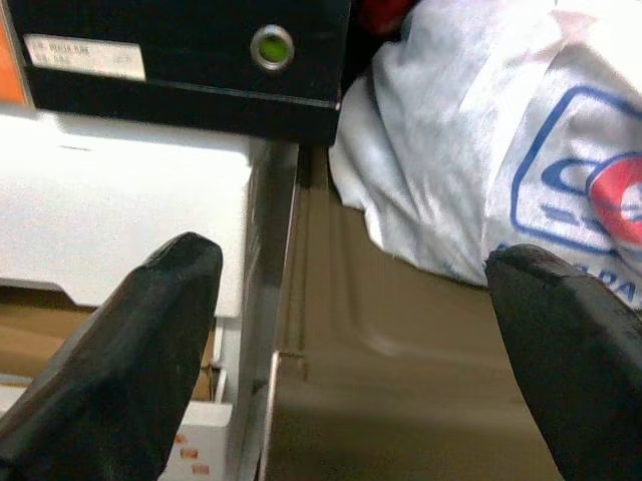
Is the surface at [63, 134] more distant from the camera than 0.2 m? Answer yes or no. yes
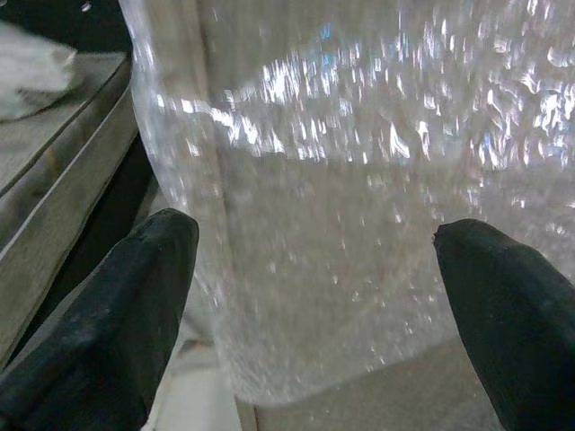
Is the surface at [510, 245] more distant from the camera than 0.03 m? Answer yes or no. yes
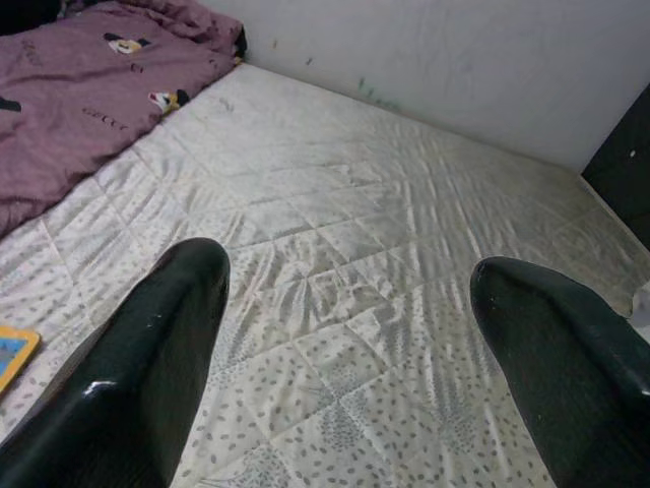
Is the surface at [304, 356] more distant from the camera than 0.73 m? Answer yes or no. no
